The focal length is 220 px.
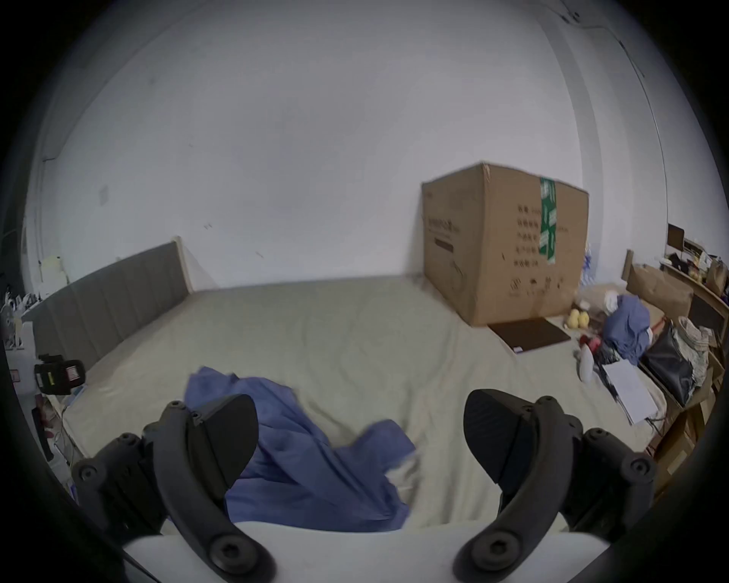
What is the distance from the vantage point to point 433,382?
439mm

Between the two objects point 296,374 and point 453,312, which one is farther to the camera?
point 453,312

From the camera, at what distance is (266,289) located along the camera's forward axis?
3.571 ft

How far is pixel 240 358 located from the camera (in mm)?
535

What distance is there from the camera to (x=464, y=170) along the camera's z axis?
57.4cm

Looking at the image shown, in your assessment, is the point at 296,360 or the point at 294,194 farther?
the point at 294,194

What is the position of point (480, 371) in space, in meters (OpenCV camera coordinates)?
(0.279, 0.192, 0.450)

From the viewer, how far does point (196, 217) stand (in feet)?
3.324

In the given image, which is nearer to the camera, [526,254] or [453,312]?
[526,254]

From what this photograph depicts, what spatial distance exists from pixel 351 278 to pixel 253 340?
2.141 feet

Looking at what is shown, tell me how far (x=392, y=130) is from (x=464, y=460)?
1297mm

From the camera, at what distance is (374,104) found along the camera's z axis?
85.0 cm

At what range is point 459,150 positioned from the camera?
95.5 centimetres

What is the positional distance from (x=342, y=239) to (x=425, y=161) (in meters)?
0.623

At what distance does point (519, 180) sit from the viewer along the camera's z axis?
47.0cm

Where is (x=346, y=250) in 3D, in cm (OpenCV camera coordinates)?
(-9.6, -22.4, 115.1)

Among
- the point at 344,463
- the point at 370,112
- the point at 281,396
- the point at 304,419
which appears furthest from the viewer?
the point at 370,112

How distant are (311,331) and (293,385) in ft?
0.781

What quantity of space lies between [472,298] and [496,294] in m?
0.082

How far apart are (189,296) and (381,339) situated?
4.117 ft

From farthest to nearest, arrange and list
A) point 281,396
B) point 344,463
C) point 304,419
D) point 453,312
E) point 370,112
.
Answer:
point 370,112 → point 453,312 → point 281,396 → point 304,419 → point 344,463

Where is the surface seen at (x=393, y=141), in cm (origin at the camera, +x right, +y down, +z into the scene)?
(14.8, -78.5, 94.0)

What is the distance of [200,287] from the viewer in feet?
3.840
